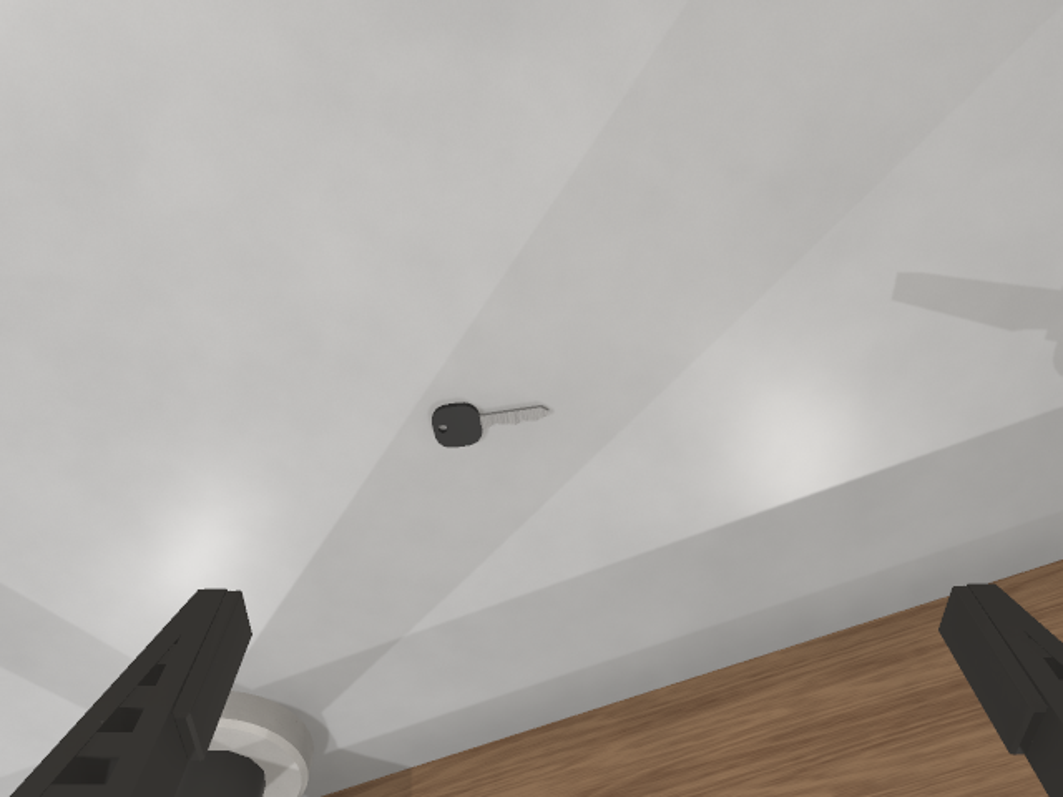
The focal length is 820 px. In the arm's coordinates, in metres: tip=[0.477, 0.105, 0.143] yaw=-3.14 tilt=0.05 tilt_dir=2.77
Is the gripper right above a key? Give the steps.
Key: pixel (474, 422)
Where the gripper would land: (530, 199)
Gap right in the image ≈ -0.025 m
Gap up in the image ≈ -0.095 m
Image right, in the arm's axes = (cos(yaw), sin(yaw)) = (cos(-3.14), sin(-3.14)) = (-1.000, -0.002)
Image up, in the arm's axes = (-sin(yaw), cos(yaw)) = (0.002, -1.000)
Move = gap right × image right + gap up × image up = -0.025 × (-1.000, -0.002) + (-0.095) × (0.002, -1.000) = (0.025, 0.095) m
Goal = tip + move = (0.477, 0.105) + (0.025, 0.095) = (0.502, 0.200) m
Distance to move = √(0.025² + 0.095²) = 0.098 m
Lined up (within 0.02 m)? 0.098 ≥ 0.02, so no
